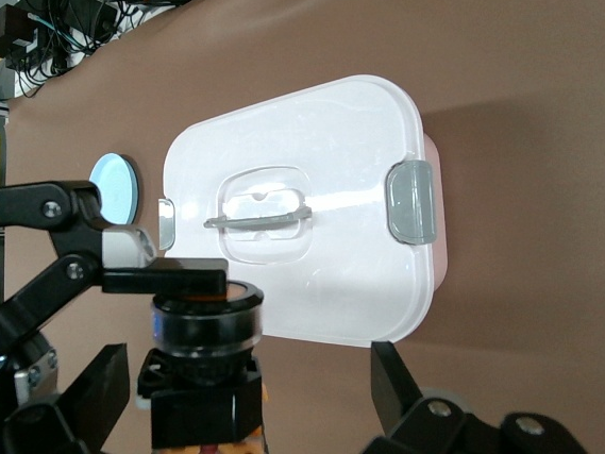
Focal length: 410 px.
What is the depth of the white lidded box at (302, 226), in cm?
38.7
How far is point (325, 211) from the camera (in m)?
0.374
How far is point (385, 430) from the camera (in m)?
0.125
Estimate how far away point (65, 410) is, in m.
0.112
